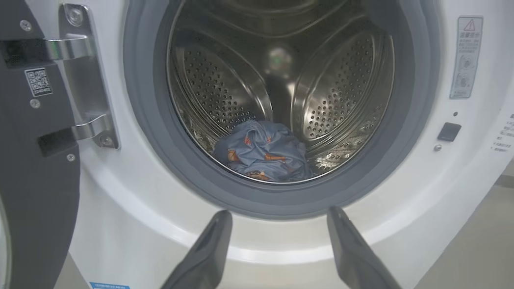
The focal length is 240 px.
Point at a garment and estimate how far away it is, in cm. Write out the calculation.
Pixel: (261, 150)
Edge pixels: (218, 141), (305, 158)
Span in pixels = √((305 − 218)² + (158 − 141)²) = 89 px
Actual span ≈ 16.7 cm
Depth = focal length × actual span ÷ span in pixels = 240 × 16.7 ÷ 89 = 45.0 cm
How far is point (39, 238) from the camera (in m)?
0.205
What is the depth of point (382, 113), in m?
0.323
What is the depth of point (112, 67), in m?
0.228
